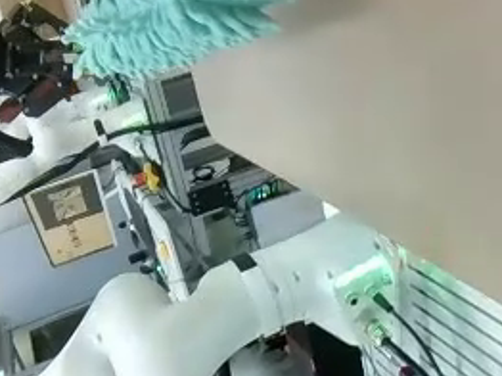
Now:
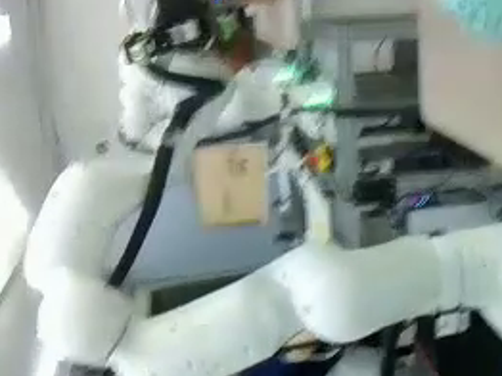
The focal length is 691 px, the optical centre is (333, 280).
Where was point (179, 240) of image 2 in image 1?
[37, 283]
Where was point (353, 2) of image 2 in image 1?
hidden
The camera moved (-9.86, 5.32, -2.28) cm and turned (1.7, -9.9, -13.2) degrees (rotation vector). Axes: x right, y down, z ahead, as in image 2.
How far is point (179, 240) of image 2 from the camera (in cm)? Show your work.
In image 1: (37, 283)
Lens distortion: too large to triangulate
Depth ≈ 573.5 cm
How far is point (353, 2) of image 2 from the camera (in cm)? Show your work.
In image 1: hidden, so can't triangulate
Depth ≈ 337.4 cm
